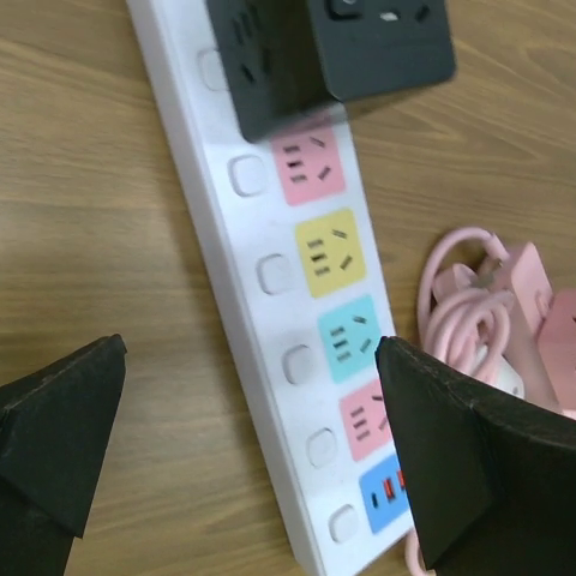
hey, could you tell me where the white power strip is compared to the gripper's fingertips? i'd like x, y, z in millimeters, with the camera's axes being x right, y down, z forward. (10, -52, 47)
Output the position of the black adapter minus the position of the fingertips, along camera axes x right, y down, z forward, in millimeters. (14, -88, -8)
